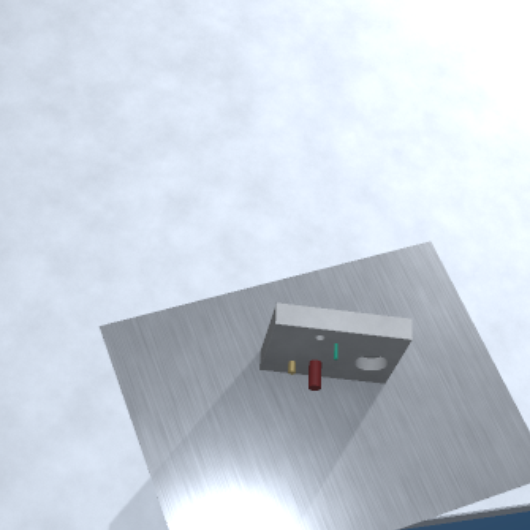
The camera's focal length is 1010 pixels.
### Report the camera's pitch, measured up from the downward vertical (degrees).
33 degrees

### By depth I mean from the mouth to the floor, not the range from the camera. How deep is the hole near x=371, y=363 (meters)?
0.016 metres

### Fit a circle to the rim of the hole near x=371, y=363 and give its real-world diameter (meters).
0.038 metres

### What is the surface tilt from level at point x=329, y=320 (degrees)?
0 degrees

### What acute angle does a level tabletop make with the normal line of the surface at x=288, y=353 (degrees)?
0 degrees

